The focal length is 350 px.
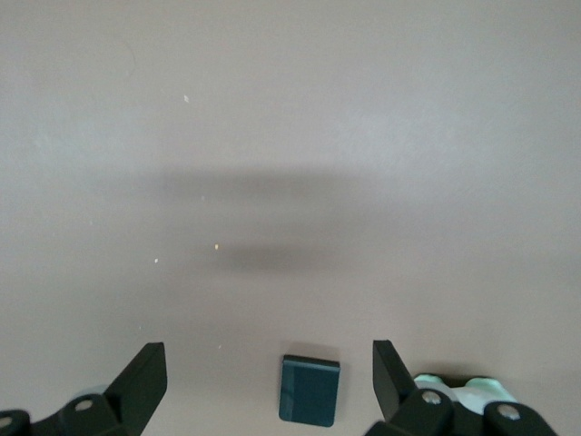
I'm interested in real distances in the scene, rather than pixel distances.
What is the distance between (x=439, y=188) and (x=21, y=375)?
2.074 feet

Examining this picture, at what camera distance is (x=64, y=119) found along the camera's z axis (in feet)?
1.439

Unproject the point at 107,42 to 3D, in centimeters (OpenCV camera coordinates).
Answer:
(-22.2, -21.2, 41.7)

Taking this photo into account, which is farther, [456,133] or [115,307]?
[115,307]

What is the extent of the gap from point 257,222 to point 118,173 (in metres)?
0.188

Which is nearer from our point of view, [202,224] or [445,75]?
[445,75]

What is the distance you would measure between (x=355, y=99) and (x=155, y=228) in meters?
0.289

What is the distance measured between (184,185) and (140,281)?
14.3 centimetres

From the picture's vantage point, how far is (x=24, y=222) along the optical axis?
0.469 metres

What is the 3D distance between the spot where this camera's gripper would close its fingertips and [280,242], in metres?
0.266

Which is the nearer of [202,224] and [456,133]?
[456,133]

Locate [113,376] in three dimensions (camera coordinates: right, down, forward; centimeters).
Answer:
(-25.2, 22.1, 49.0)

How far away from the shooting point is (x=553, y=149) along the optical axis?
0.372 meters

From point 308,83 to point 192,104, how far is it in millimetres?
138

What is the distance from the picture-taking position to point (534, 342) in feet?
1.338

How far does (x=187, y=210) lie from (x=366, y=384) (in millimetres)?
315

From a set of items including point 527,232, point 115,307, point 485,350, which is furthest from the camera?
point 115,307

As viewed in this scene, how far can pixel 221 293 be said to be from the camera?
1.474ft

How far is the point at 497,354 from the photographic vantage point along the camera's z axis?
16.37 inches

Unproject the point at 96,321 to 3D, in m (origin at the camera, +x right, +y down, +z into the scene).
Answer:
(-0.270, 0.140, 0.479)

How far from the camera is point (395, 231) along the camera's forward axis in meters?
0.408

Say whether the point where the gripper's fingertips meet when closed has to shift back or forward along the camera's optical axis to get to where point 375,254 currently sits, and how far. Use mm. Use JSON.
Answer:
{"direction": "forward", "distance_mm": 252}

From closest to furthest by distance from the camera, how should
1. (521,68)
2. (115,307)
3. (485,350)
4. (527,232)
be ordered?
(521,68), (527,232), (485,350), (115,307)

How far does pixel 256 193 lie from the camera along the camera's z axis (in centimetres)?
42.2

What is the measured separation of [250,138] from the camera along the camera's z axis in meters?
0.412

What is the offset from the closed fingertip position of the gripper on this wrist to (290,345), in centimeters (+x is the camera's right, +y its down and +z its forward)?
(0.8, 10.2, 28.5)

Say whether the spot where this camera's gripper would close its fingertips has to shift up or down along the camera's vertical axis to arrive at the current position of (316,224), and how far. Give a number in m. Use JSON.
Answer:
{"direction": "up", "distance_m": 0.053}
